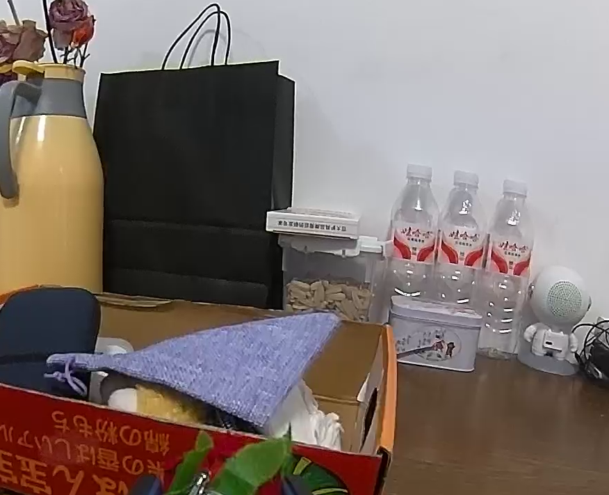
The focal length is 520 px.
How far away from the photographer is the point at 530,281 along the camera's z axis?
25.44 inches

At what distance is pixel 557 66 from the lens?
2.059 feet

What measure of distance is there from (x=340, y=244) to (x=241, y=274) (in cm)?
12.6

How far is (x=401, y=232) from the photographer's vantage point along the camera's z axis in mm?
630

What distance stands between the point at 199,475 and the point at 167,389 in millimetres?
112

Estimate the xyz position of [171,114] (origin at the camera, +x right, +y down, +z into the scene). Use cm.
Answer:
(-15.7, -16.9, 61.4)

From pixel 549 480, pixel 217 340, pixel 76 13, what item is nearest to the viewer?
pixel 217 340

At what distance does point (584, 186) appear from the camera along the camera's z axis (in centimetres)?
63.5

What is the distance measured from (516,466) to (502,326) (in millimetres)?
315

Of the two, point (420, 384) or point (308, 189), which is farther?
point (308, 189)

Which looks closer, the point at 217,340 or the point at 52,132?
the point at 217,340

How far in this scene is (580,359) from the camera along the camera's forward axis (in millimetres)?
606

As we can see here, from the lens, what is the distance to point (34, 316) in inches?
11.63

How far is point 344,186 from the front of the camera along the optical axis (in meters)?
0.689

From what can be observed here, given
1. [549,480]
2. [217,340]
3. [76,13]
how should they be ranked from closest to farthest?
[217,340] → [549,480] → [76,13]

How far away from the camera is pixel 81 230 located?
1.722 ft

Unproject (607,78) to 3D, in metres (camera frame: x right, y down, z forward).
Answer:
(0.430, -0.260, 0.615)

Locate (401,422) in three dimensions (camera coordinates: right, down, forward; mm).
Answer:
(79, 134, 387)

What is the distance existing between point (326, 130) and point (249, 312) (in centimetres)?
35.3

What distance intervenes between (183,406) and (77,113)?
0.430 meters

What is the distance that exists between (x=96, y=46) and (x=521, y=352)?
29.57 inches

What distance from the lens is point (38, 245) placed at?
19.33 inches

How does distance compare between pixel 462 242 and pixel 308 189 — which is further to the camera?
pixel 308 189
